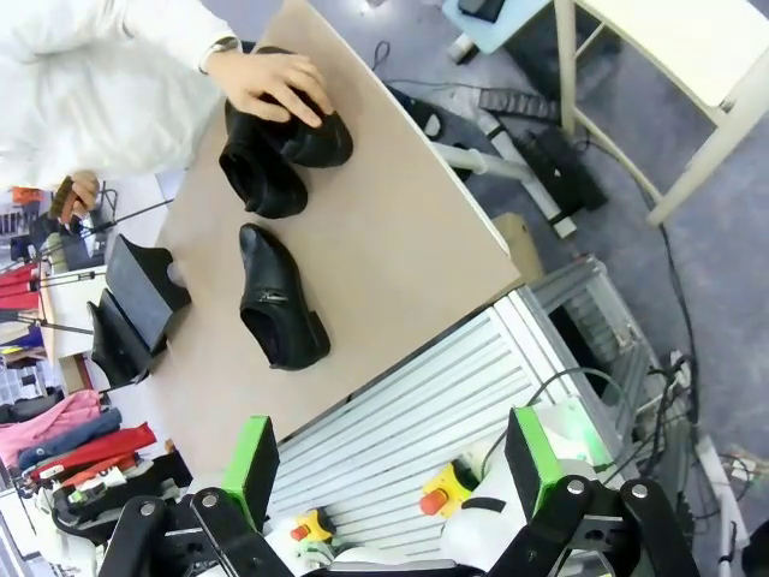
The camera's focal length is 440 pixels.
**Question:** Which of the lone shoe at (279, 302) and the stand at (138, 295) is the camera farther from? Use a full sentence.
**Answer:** In this photo, of the lone shoe at (279, 302) and the stand at (138, 295), the more distant one is the stand.

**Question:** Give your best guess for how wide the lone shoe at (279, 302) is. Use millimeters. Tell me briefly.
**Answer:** Width-wise, the lone shoe at (279, 302) comes in at 111 millimeters.

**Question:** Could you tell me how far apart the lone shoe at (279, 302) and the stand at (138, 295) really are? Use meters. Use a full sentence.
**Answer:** As the crow flies, the lone shoe at (279, 302) to the stand at (138, 295) is 0.529 meters.

